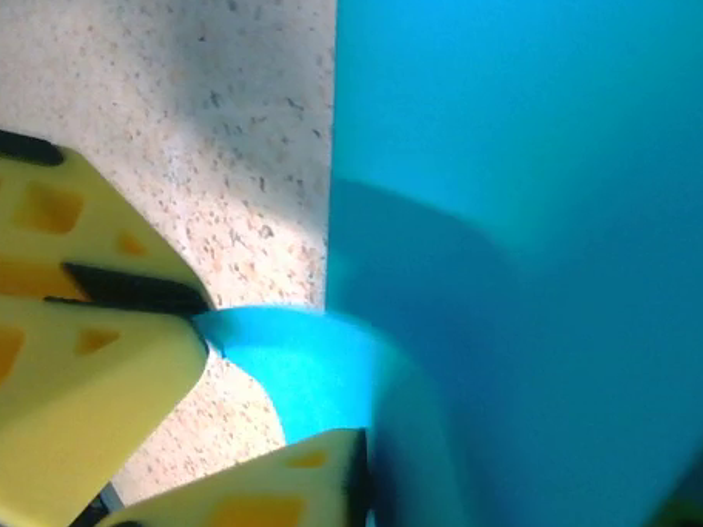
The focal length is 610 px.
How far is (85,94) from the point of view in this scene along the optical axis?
0.259m

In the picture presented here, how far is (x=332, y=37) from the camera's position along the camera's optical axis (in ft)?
0.368

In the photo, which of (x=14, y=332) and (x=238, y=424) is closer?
(x=14, y=332)

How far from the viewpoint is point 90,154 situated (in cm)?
27.5

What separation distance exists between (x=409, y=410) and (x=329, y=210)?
0.050 metres

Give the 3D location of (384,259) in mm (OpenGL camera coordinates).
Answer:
(6, 1, -111)

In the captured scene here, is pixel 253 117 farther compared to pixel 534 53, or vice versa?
pixel 253 117

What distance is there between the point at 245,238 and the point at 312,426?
58mm

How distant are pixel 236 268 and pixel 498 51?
0.110 m

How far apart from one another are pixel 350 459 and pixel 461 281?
32 millimetres

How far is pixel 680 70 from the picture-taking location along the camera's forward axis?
0.193 ft

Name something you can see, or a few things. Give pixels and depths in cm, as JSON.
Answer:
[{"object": "paper", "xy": [595, 136], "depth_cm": 6.9}]

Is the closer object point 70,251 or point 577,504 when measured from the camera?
point 577,504

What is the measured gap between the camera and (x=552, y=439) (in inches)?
3.13

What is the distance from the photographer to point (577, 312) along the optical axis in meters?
0.076

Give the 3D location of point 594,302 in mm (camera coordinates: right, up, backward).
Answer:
(30, -5, -73)

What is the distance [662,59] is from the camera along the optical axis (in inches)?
2.37

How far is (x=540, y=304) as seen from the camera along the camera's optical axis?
0.081 metres
